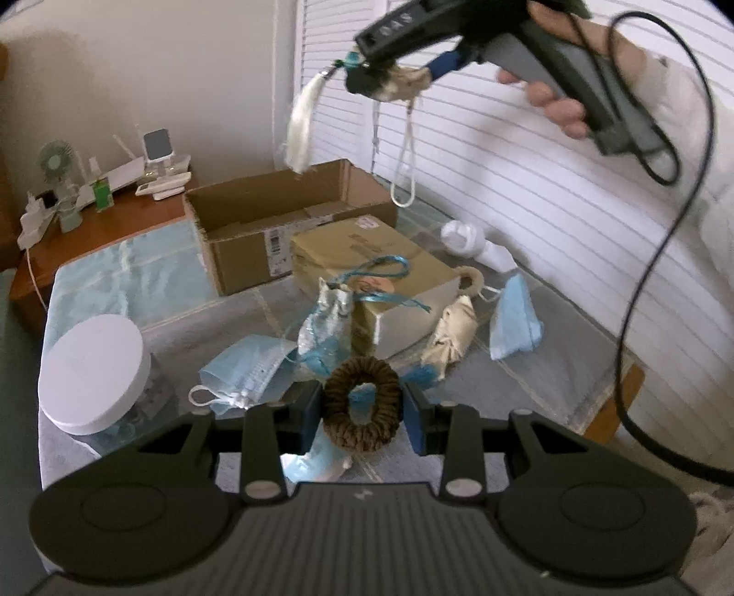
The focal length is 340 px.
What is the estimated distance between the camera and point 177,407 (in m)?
0.24

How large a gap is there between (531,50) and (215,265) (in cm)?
31.1

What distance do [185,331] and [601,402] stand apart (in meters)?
0.40

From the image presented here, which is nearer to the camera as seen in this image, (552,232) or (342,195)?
(552,232)

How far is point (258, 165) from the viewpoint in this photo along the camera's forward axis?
98.6cm

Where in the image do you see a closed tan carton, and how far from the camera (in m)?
(367, 256), 0.293 m

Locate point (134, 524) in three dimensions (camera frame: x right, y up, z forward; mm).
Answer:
(-41, -38, 41)

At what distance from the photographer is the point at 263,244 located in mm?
318

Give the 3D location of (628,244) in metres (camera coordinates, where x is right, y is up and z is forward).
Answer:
(0.294, 0.071, 0.291)

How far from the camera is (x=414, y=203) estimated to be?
0.51 metres

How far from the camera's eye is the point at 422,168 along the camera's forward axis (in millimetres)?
531

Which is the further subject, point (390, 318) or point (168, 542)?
point (390, 318)

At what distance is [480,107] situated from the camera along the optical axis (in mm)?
388

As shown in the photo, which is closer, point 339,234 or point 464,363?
point 464,363

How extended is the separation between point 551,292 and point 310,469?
0.35m

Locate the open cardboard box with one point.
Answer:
(275, 220)

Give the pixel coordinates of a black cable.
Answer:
(642, 284)

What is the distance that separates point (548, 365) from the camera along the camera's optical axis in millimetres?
290

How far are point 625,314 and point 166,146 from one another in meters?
0.89

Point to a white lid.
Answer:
(92,361)

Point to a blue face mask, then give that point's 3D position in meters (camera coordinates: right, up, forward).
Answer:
(513,321), at (0.134, -0.012, 0.287)

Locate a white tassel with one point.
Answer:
[298, 128]

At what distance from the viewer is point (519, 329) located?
279mm
